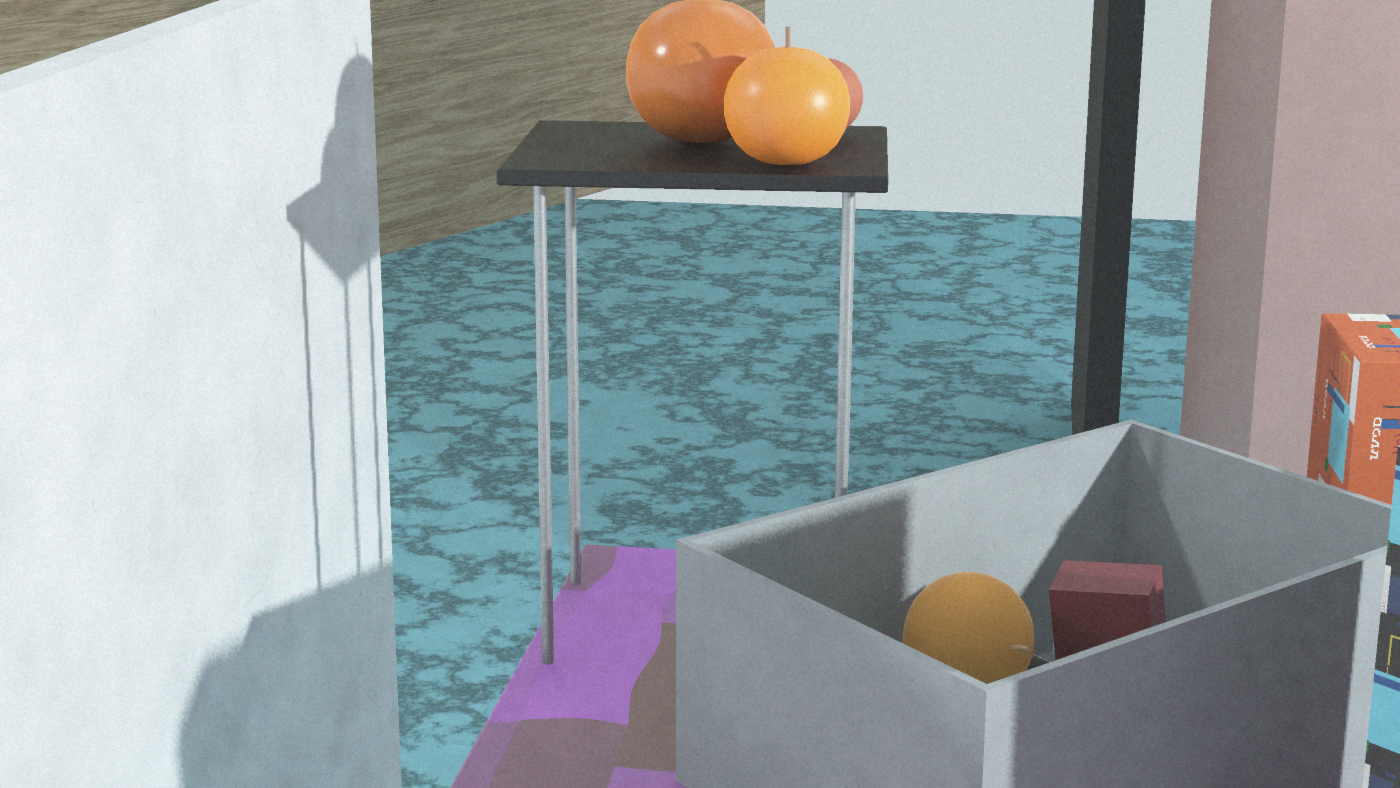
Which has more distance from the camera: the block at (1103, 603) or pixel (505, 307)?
Pixel (505, 307)
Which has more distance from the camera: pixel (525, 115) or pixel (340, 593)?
Pixel (525, 115)
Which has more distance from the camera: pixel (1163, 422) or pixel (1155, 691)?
Pixel (1163, 422)
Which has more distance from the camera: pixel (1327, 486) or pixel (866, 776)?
Pixel (1327, 486)
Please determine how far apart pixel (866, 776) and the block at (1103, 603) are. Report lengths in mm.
173 mm
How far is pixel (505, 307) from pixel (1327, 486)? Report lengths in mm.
3660 mm
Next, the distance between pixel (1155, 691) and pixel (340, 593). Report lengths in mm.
524 mm
